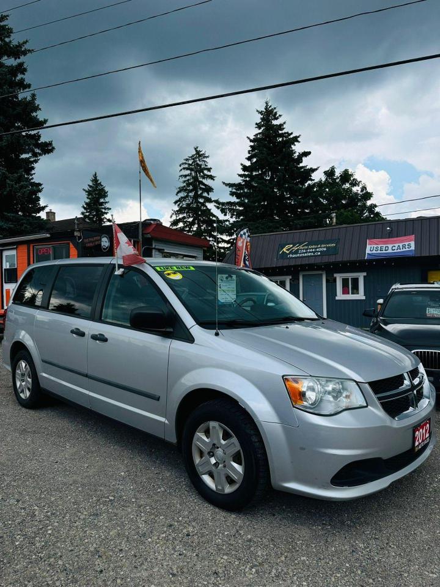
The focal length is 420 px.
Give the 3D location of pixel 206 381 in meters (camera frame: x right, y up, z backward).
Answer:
(-0.09, -0.58, -2.74)

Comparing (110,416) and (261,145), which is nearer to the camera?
(110,416)

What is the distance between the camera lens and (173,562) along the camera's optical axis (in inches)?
87.7

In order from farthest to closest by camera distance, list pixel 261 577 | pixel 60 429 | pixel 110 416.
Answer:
pixel 60 429
pixel 110 416
pixel 261 577

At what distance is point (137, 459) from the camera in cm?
350

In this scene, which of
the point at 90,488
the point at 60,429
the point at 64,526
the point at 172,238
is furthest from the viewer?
the point at 172,238

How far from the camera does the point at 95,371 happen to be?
12.1 feet

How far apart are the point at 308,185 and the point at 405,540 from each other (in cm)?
3386

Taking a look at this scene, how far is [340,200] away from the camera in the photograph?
4209 centimetres

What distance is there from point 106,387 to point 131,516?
3.84 feet

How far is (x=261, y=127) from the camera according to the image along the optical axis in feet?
116

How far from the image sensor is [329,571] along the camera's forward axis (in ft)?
7.08

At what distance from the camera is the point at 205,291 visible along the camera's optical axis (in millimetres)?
3465

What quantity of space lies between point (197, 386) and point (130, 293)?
123 cm

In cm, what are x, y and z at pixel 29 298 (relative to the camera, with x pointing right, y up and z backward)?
(-230, -6, -502)

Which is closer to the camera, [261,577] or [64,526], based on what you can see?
[261,577]

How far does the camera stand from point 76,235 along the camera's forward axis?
1436 centimetres

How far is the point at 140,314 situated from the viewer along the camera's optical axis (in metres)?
3.01

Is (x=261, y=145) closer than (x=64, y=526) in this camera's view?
No

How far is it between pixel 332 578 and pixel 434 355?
3.88m

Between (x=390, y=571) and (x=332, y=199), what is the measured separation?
42814 millimetres

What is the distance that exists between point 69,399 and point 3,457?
29.3 inches

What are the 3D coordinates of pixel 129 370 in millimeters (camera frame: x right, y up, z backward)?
(-719, -612, -3324)
